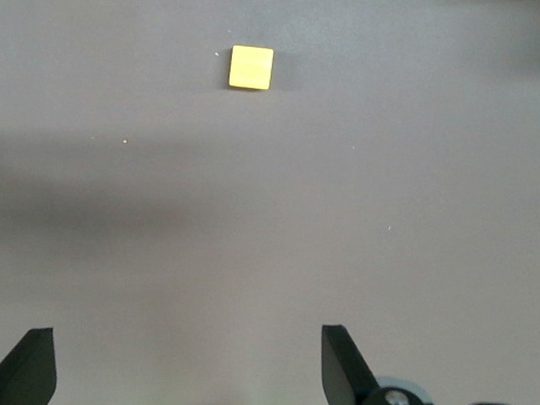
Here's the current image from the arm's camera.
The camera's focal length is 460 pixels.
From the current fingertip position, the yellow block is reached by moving 55 mm to the right, 144 mm up and 413 mm forward.
